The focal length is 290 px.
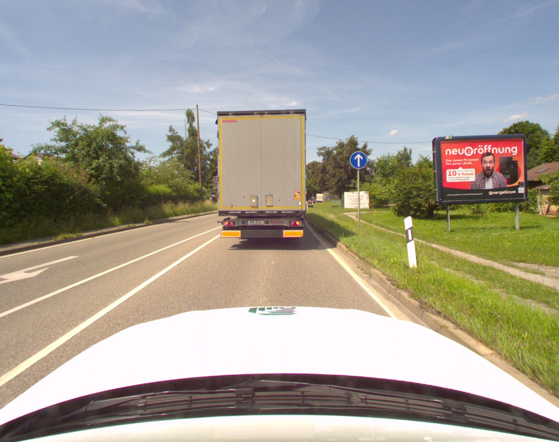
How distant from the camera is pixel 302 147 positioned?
26.9 ft

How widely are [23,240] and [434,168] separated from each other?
16.2 metres

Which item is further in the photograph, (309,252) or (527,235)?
(527,235)

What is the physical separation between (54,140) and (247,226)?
13.2 meters

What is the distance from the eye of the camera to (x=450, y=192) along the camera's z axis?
41.3 feet

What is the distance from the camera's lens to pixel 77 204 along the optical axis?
1316 cm

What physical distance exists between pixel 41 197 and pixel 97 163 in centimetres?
423

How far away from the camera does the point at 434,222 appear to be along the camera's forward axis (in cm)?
1617

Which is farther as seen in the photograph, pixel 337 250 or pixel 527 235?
pixel 527 235

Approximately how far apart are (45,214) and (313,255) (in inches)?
437

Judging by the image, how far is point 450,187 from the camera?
12.6m

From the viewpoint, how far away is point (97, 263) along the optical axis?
22.4 feet

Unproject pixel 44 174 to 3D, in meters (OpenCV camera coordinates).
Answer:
(-9.40, -1.83, 11.15)

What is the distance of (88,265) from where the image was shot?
21.7 ft

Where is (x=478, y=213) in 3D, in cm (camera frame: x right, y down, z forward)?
(1421, -64, 2164)

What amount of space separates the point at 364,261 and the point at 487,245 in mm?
6108

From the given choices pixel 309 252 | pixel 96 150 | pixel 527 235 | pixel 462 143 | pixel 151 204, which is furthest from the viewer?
pixel 151 204

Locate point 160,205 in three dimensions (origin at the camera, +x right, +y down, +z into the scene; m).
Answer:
(-8.97, -1.19, 21.50)

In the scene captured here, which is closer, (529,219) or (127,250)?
(127,250)

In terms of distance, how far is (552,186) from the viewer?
53.2 ft

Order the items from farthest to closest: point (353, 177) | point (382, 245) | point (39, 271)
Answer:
point (353, 177) → point (382, 245) → point (39, 271)

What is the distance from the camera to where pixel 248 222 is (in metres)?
8.59

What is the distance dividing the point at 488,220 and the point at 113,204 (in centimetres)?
2134
